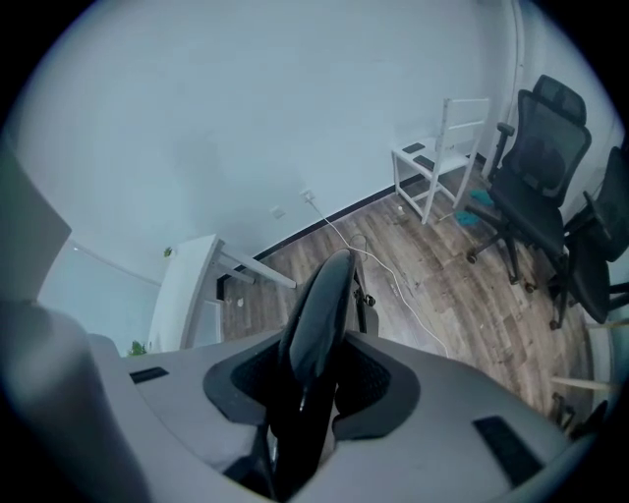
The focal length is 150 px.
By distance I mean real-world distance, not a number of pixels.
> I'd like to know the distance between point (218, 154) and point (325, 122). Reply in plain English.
About 624 millimeters apart.
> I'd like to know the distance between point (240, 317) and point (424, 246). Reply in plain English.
About 1716 millimeters apart.
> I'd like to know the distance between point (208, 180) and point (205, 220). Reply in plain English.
About 344 millimeters apart.
